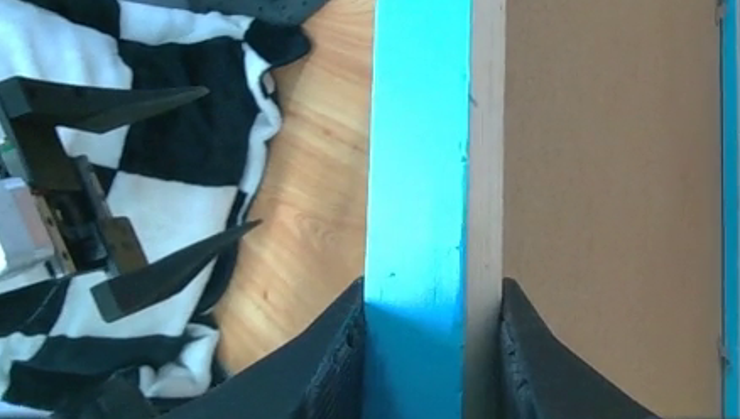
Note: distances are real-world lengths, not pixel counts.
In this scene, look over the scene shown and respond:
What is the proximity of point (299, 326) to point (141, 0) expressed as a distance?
395mm

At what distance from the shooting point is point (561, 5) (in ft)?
0.542

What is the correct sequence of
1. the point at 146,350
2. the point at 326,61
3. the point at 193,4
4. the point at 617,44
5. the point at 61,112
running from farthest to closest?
the point at 193,4 → the point at 146,350 → the point at 326,61 → the point at 61,112 → the point at 617,44

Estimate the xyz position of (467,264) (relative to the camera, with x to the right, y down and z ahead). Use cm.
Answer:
(1.6, 0.9, 11.4)

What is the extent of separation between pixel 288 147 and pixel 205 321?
195mm

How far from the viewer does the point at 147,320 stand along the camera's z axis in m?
0.687

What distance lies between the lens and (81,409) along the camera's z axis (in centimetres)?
61.5

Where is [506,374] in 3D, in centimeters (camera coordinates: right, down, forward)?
(2.0, 2.4, 10.3)

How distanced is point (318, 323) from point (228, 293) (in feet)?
2.058

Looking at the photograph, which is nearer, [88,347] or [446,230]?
[446,230]

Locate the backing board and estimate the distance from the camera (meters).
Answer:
[610,98], 0.192 meters

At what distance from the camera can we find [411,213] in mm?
118

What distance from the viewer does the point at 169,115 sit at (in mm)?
637

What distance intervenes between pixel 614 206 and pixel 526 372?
0.365ft

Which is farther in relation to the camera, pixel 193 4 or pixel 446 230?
pixel 193 4

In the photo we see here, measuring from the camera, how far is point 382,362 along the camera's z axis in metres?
0.117

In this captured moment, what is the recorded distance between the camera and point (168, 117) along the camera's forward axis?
25.09 inches

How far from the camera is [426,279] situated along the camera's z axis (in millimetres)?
115
